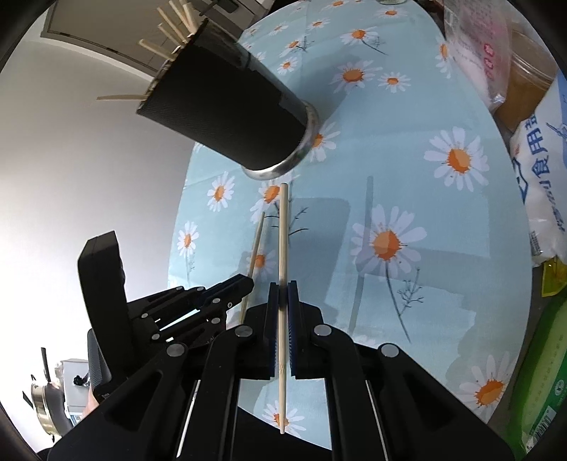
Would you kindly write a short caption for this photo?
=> A black gripper holds a thin wooden stick above a table with a flowery covering.
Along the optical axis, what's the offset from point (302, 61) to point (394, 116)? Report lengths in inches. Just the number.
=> -3.6
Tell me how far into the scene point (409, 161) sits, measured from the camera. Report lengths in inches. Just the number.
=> 6.0
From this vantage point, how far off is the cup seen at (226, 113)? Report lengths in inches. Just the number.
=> 6.1
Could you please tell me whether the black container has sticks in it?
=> Yes, it does.
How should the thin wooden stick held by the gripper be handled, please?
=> Gently, so it doesn't snap.
